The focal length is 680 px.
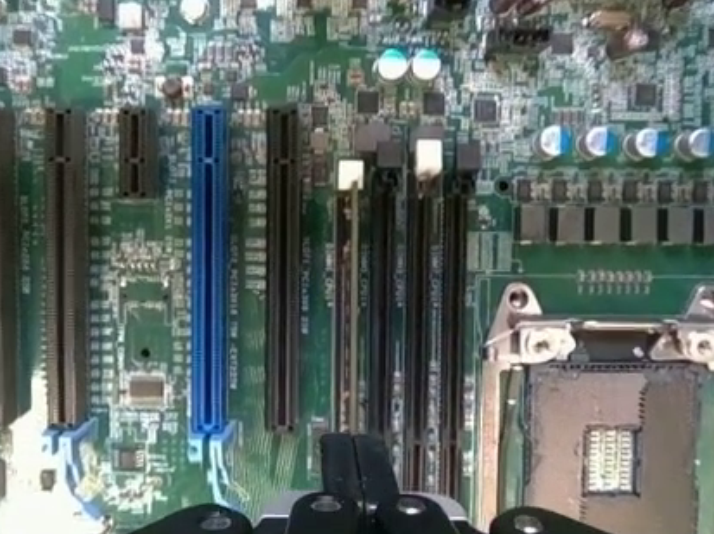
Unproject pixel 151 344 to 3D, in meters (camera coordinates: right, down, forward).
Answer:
(-0.060, 0.023, 0.194)

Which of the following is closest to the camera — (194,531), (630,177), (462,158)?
(194,531)

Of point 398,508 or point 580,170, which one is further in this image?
point 580,170

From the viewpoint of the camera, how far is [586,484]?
8.04 inches

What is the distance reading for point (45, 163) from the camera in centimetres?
18.4

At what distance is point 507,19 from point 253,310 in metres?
0.11

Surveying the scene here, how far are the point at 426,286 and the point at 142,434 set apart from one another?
93 millimetres

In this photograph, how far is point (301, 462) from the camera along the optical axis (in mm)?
199

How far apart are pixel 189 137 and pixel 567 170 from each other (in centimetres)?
10.9

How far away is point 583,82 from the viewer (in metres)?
0.20

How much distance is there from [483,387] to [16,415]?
0.14 m

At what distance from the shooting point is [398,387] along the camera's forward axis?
0.20m

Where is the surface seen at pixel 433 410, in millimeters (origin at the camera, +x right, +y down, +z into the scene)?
(22, 41, 199)

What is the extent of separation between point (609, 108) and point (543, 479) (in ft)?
0.36

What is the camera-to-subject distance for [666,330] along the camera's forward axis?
0.661 feet

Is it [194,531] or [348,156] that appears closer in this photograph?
[194,531]

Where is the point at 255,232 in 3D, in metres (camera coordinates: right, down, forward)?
(-0.029, -0.010, 0.194)

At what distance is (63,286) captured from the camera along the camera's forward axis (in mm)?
187

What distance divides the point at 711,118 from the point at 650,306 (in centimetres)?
5.7

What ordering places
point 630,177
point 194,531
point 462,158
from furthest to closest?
point 630,177 → point 462,158 → point 194,531

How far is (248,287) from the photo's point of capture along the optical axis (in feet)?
0.64

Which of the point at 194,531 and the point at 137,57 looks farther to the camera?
the point at 137,57

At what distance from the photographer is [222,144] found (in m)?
0.18
